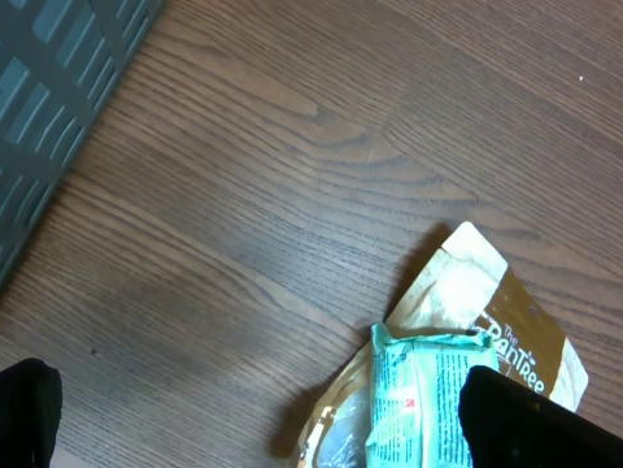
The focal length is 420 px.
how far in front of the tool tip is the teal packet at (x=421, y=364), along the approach About 12.0 cm.
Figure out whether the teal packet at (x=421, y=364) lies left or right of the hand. For the teal packet at (x=421, y=364), it's right.
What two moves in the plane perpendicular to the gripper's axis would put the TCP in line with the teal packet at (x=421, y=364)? It's 9.8 cm right and 10.7 cm down in the gripper's frame.
